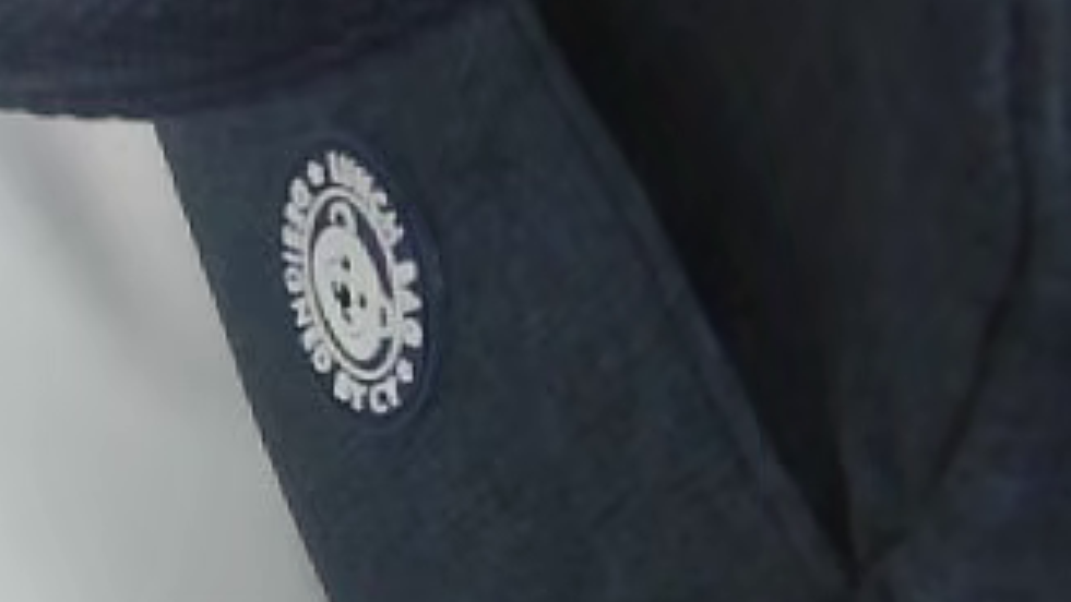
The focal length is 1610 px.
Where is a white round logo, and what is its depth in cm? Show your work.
Pixel: (355, 283)
Edge pixels: (322, 156), (387, 413)
Span in the image = sqrt((387 - 322)^2 + (413 - 156)^2) = 265 px
Physical span: about 3.4 cm
Depth = focal length * physical span / span in the image = 1610 * 3.4 / 265 = 20.7 cm
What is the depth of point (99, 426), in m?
0.27
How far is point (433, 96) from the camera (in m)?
0.18
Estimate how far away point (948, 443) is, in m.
0.12
